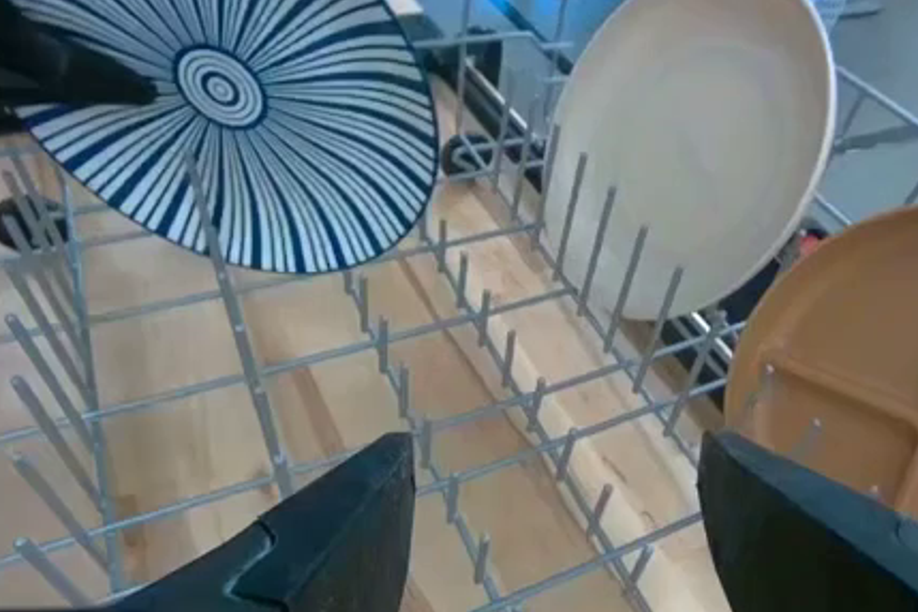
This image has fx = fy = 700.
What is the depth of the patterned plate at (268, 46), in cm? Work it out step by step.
True size ≈ 19.3 cm
Edge pixels: (22, 117), (433, 117)
Size in the image = 433 - 22 = 411 px
Depth = focal length × true size / size in the image = 700 × 19.3 / 411 = 32.9 cm
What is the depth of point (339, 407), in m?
0.41
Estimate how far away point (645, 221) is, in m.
0.42
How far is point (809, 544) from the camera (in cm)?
7.5
